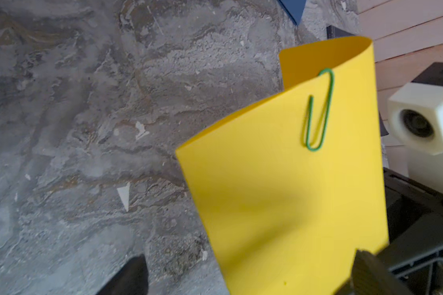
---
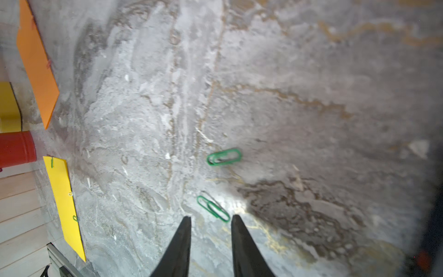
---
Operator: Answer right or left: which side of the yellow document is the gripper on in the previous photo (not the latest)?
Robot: left
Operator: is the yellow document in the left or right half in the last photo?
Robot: left
